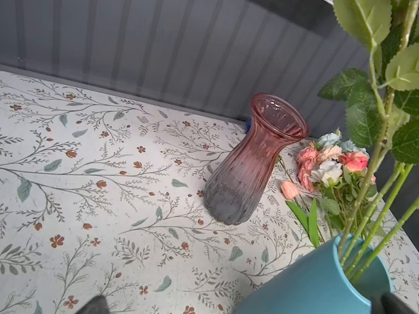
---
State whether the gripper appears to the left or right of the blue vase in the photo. Left
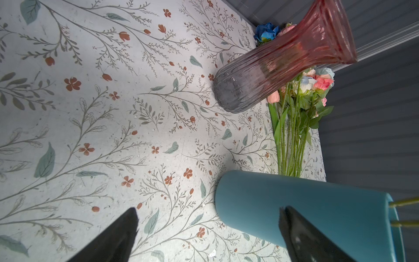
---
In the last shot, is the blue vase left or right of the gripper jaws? Right
